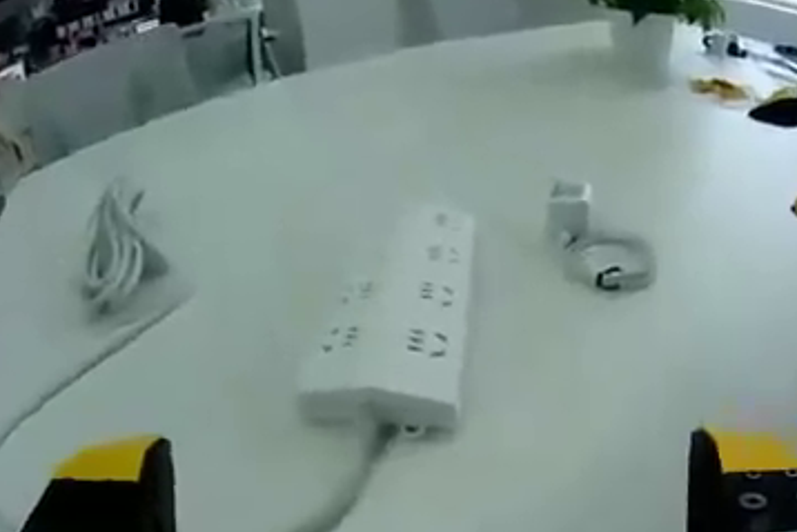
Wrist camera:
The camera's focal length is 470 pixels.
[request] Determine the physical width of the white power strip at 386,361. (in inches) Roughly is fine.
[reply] 3 in.
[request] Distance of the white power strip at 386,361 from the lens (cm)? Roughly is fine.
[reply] 26 cm.
